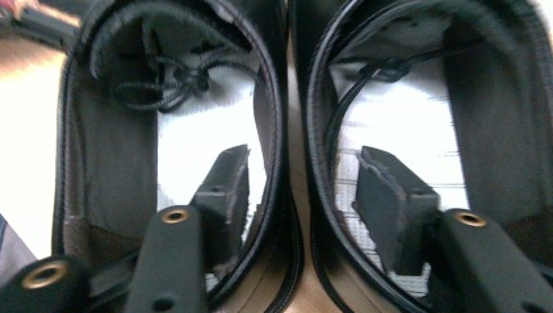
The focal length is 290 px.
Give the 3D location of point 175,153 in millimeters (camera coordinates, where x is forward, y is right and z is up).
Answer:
(183, -65, 2)

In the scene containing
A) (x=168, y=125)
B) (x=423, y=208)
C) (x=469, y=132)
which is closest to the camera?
(x=423, y=208)

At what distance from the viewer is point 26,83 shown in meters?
0.213

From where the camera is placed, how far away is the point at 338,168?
0.171 meters

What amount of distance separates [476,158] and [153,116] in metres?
0.191

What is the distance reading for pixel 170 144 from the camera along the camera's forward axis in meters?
0.185

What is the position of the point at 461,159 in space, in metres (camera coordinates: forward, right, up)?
(0.166, 0.108, -0.002)

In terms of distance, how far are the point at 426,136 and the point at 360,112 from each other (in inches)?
1.64

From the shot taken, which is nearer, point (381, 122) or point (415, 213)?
point (415, 213)

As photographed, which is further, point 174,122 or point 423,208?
point 174,122

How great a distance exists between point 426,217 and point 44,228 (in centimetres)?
21.3

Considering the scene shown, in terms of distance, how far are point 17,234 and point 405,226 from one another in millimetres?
222

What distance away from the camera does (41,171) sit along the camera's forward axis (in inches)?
7.47

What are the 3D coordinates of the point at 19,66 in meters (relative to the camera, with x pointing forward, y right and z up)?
(0.218, -0.198, 0.069)

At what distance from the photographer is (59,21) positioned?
186mm

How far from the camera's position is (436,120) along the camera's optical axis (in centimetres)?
17.6

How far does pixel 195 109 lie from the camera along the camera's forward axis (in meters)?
0.191

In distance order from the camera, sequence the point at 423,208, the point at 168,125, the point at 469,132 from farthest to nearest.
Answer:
1. the point at 168,125
2. the point at 469,132
3. the point at 423,208

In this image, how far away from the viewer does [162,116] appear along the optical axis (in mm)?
191

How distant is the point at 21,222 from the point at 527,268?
24.3 centimetres

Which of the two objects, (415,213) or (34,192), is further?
(34,192)

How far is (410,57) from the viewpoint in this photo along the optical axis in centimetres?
17.8

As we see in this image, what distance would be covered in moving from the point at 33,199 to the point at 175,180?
9.6 centimetres
